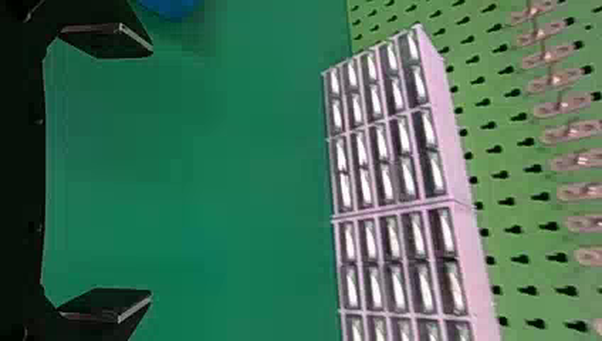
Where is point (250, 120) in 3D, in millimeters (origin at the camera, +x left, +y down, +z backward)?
(82, -84, -486)

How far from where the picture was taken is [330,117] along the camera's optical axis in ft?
2.113

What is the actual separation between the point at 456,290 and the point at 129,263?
0.419 m

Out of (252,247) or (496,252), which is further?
(496,252)

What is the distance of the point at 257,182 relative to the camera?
0.469 m

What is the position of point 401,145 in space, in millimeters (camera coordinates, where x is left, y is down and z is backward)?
(-171, -48, -531)

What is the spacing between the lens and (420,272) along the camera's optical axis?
1.516ft

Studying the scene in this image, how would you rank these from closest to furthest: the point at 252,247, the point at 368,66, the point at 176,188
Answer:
1. the point at 176,188
2. the point at 252,247
3. the point at 368,66

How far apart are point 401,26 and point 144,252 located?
75.0 centimetres

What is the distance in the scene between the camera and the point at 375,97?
0.583 metres

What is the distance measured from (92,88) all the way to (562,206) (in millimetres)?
672

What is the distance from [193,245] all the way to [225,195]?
8.0 cm

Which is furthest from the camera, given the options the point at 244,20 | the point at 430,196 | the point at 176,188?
the point at 244,20

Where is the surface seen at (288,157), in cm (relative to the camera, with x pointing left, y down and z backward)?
(2.4, -2.9, -53.7)

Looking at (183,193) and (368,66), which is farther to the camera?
(368,66)

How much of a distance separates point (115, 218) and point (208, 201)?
110 mm

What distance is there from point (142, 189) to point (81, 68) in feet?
0.454

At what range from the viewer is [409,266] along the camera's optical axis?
18.91 inches

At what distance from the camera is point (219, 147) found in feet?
1.402

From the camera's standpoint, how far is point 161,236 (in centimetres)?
33.8

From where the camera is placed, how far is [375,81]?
0.590 meters

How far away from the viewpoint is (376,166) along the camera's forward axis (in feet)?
1.829
